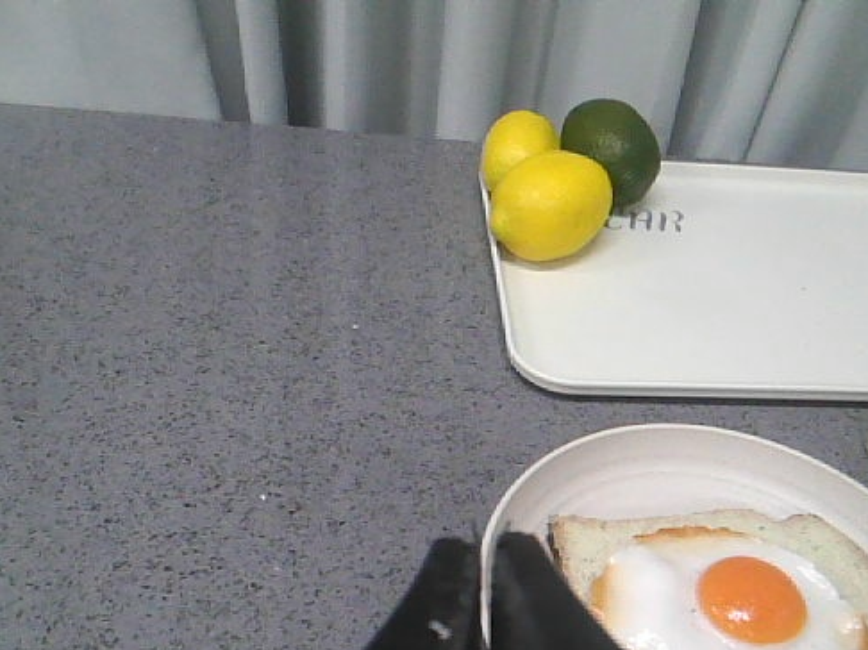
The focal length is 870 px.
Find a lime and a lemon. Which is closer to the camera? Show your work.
Lime: at (602, 129), depth ≈ 57.9 cm
Lemon: at (550, 204), depth ≈ 51.9 cm
Comparison: 51.9 < 57.9
Answer: lemon
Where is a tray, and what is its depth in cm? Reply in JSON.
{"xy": [758, 281], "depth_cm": 57.0}
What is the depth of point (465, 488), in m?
0.403
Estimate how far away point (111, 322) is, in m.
0.468
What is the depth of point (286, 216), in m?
0.568
